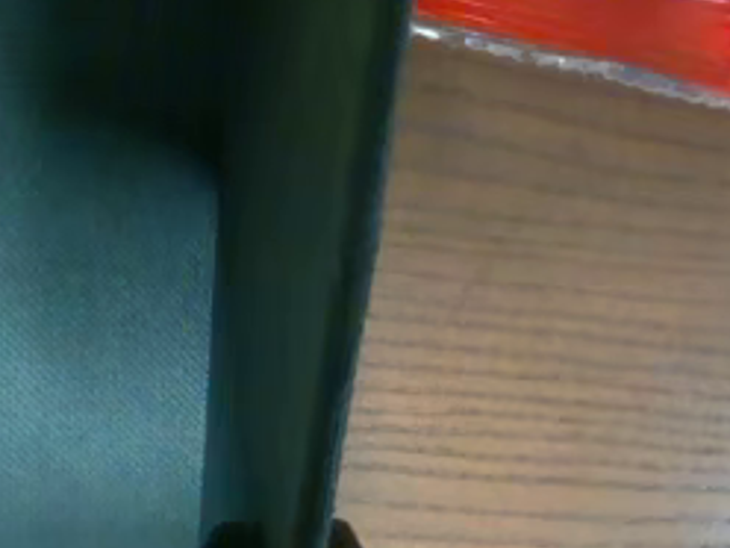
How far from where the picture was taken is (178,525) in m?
0.15

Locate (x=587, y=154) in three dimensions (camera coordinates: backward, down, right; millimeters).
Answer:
(-156, -19, 35)

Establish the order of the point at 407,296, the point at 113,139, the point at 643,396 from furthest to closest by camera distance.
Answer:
the point at 643,396, the point at 407,296, the point at 113,139

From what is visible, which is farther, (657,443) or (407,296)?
(657,443)

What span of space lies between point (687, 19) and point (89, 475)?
0.11 meters

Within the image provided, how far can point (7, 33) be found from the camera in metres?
0.12

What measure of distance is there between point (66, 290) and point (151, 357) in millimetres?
16

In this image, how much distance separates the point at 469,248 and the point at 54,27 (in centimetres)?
7.2

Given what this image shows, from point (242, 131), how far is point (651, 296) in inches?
3.10

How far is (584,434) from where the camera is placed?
172 millimetres

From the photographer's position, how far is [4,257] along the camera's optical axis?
12.9 cm

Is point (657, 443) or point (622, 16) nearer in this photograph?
point (622, 16)

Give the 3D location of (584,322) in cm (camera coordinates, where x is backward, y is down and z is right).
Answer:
(-16.5, 0.8, 3.6)

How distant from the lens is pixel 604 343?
16.8 centimetres

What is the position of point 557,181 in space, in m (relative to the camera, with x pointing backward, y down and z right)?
(-0.156, -0.015, 0.030)

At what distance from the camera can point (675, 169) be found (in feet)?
0.53

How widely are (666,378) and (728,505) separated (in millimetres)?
32

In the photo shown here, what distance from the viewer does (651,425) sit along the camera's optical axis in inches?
6.94

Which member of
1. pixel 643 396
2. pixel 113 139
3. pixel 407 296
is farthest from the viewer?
pixel 643 396

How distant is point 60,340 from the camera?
135 millimetres

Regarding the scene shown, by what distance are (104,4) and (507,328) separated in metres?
0.08

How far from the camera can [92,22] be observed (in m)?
0.12

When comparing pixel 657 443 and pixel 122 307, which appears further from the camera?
pixel 657 443
